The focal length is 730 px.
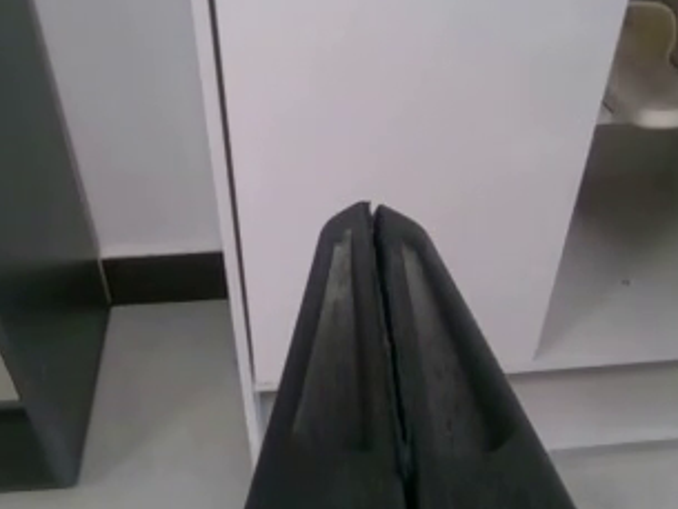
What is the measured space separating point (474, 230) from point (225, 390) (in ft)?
1.159

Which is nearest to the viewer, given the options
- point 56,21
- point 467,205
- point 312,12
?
point 312,12

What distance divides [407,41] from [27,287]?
0.365m

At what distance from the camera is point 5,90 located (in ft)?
1.816

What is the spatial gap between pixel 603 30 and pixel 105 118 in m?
0.467

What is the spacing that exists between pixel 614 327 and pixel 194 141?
1.415ft

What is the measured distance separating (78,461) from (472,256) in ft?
1.359

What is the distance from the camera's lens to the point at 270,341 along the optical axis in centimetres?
55.8

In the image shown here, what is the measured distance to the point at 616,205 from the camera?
75.1 cm

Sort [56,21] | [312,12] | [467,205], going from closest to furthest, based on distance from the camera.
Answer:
[312,12], [467,205], [56,21]

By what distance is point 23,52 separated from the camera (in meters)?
0.595

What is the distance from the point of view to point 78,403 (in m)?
0.687

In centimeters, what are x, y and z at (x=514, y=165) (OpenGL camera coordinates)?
(11.5, 5.8, -47.9)

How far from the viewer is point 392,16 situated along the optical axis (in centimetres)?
40.9

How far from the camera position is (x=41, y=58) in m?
0.637

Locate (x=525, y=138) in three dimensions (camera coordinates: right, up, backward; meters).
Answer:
(0.120, 0.074, -0.468)

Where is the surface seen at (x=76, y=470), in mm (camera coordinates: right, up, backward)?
(-241, -199, -659)

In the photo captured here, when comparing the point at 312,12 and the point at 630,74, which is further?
the point at 630,74

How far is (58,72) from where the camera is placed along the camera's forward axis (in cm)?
66.2

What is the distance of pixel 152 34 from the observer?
653 mm

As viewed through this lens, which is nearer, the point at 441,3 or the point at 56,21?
the point at 441,3

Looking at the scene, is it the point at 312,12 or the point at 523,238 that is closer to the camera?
the point at 312,12

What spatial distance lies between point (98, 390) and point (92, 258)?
138 mm
